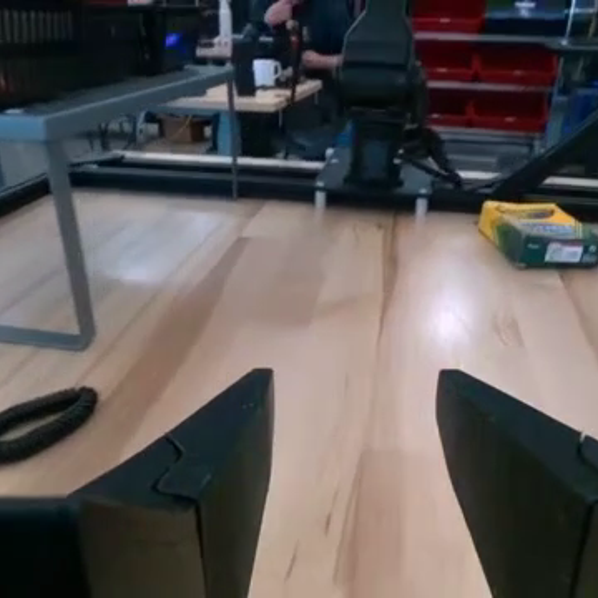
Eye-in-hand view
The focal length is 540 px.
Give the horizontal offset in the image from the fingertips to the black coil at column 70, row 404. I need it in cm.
Probably 13.4 cm left.
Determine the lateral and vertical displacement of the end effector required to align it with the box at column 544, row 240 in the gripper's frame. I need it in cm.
The gripper should go 18.0 cm right and 4.5 cm down.
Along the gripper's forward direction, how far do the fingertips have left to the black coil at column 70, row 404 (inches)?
I'd say 5.7 in.
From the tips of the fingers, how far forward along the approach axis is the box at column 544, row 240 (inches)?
Looks like 13.1 in.
